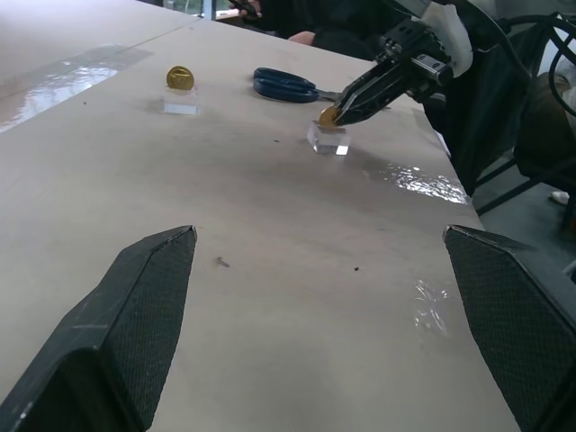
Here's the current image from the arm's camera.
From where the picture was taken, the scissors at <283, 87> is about 0.39 m away.
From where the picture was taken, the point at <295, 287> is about 0.17 m away.
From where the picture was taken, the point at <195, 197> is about 0.21 m away.
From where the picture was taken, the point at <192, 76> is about 0.31 m away.
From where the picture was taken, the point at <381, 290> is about 0.19 m away.
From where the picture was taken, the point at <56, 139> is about 0.23 m away.
